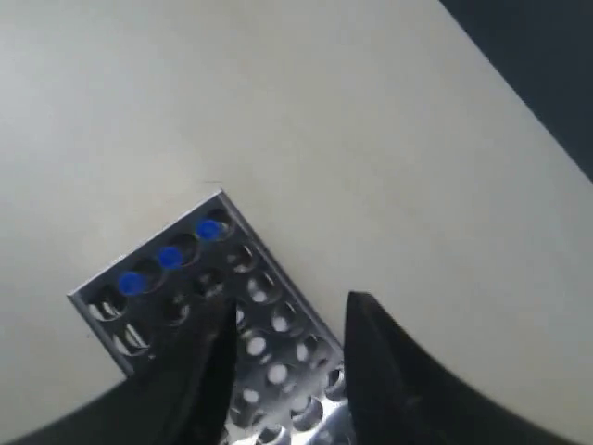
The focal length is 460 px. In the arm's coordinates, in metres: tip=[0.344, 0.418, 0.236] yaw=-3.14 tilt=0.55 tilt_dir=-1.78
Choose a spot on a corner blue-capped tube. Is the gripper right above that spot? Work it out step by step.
Corner blue-capped tube: at (208, 231)
Going straight down, the gripper lands at: (253, 302)
Offset right in the picture ≈ -0.028 m
Offset up in the picture ≈ 0.040 m
Picture right, in the arm's axes = (cos(yaw), sin(yaw)) = (cos(-3.14), sin(-3.14)) = (-1.000, -0.002)
Picture up, in the arm's axes = (-sin(yaw), cos(yaw)) = (0.002, -1.000)
Move = offset right * picture right + offset up * picture up = -0.028 * (-1.000, -0.002) + 0.040 * (0.002, -1.000) = (0.028, -0.040) m
New position = tip + move = (0.344, 0.418) + (0.028, -0.040) = (0.372, 0.378) m
Distance to move = sqrt(0.028^2 + (-0.040)^2) = 0.049 m
Lined up (within 0.02 m)? 0.049 >= 0.02, so no
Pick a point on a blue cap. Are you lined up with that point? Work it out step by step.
Blue cap: at (170, 255)
Going straight down, the gripper lands at: (253, 302)
Offset right in the picture ≈ -0.048 m
Offset up in the picture ≈ 0.026 m
Picture right, in the arm's axes = (cos(yaw), sin(yaw)) = (cos(-3.14), sin(-3.14)) = (-1.000, -0.002)
Picture up, in the arm's axes = (-sin(yaw), cos(yaw)) = (0.002, -1.000)
Move = offset right * picture right + offset up * picture up = -0.048 * (-1.000, -0.002) + 0.026 * (0.002, -1.000) = (0.048, -0.026) m
New position = tip + move = (0.344, 0.418) + (0.048, -0.026) = (0.392, 0.392) m
Distance to move = sqrt(0.048^2 + (-0.026)^2) = 0.055 m
Lined up (within 0.02 m)? 0.055 >= 0.02, so no
